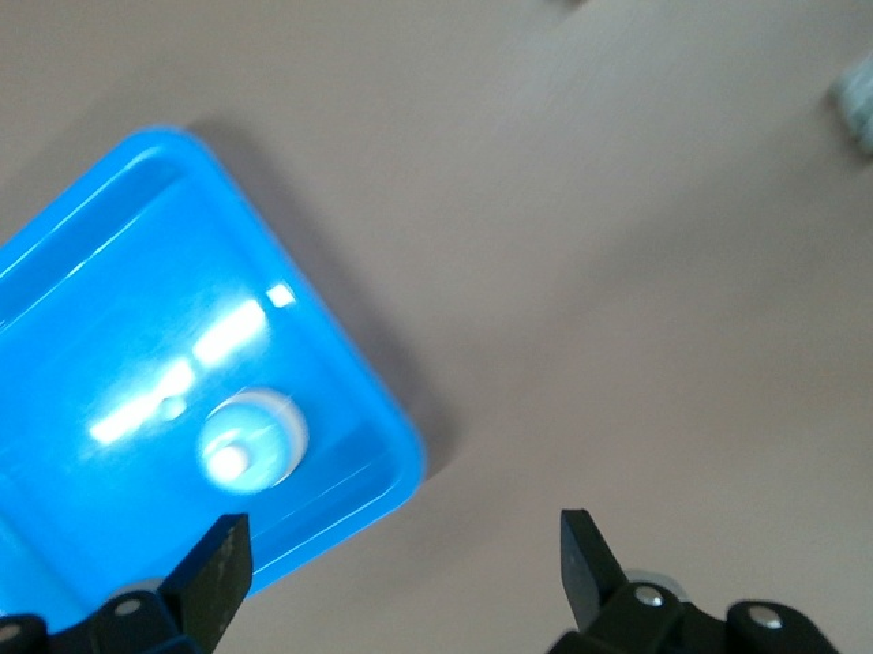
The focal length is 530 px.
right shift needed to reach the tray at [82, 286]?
no
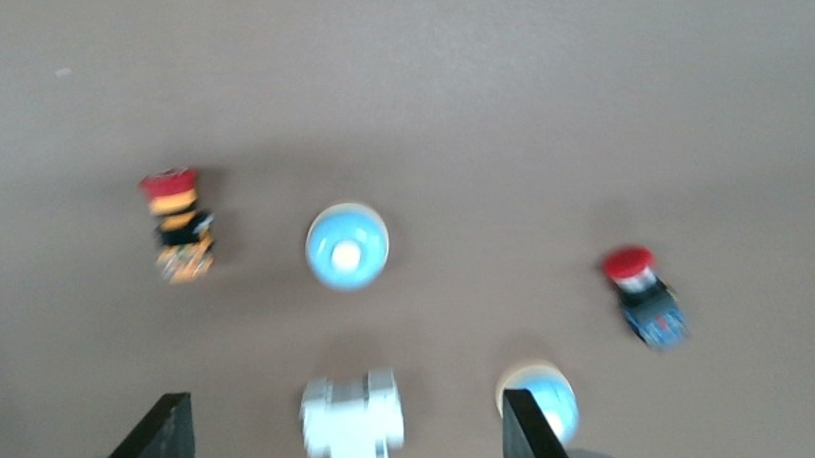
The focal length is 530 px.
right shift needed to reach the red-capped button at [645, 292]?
yes
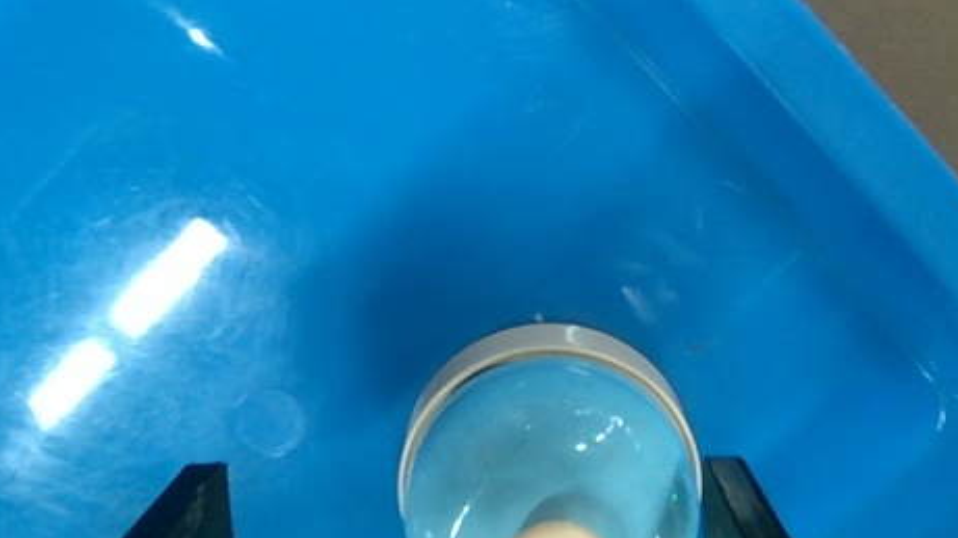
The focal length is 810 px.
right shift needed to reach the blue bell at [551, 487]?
yes
